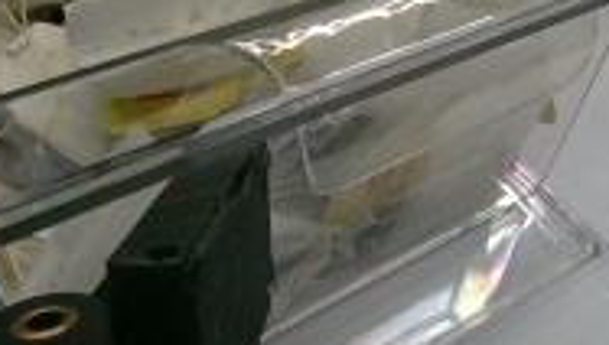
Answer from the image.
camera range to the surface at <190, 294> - 6 cm
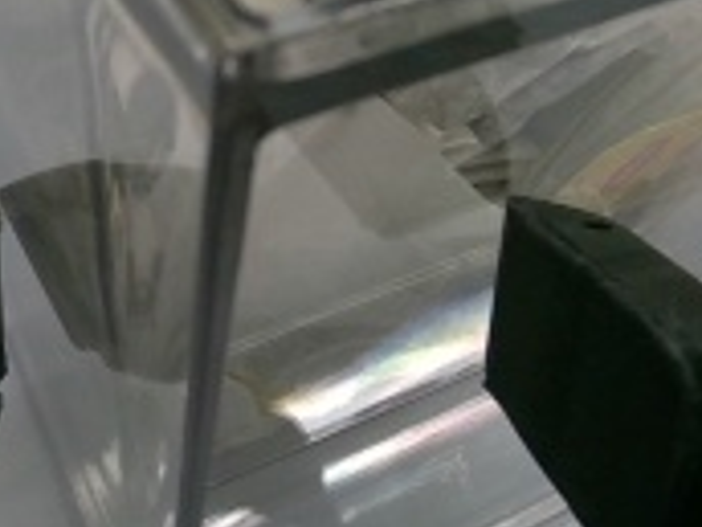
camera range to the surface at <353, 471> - 15 cm
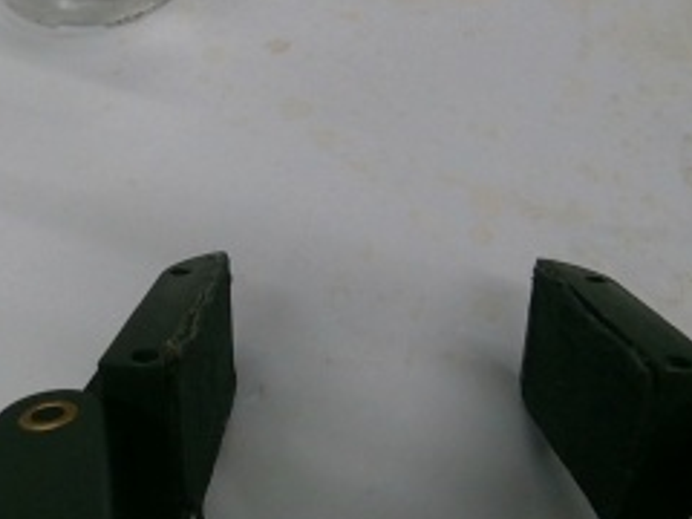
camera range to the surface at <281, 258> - 12 cm
